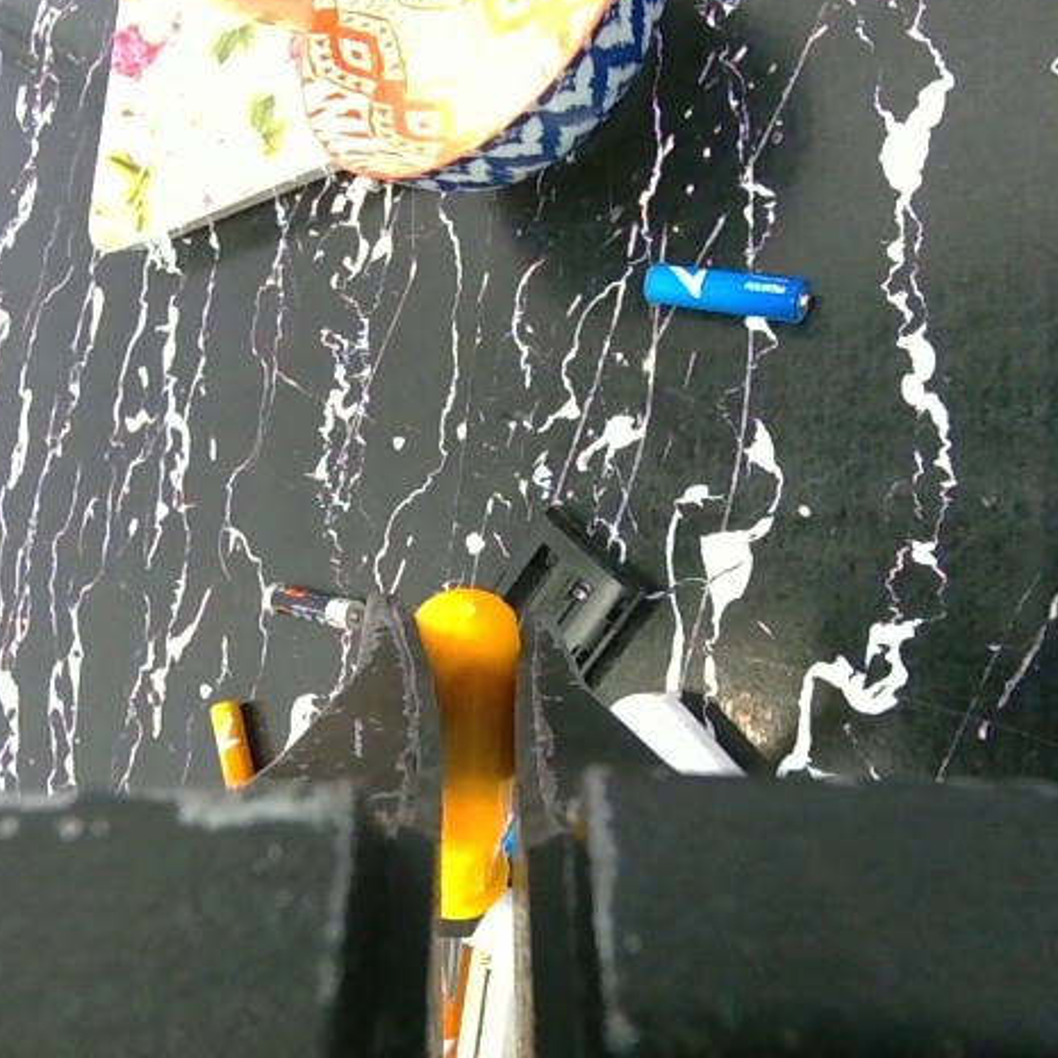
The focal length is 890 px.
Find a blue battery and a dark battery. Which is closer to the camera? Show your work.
Blue battery: at (729, 290), depth ≈ 22.0 cm
Dark battery: at (312, 606), depth ≈ 29.5 cm
Comparison: 22.0 < 29.5
Closer: blue battery
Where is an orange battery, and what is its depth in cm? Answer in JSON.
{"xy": [230, 740], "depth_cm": 31.0}
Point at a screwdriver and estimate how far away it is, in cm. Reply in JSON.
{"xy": [469, 740], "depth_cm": 12.6}
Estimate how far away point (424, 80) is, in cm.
28.2
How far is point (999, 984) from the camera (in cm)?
3.3
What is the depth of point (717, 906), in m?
0.04
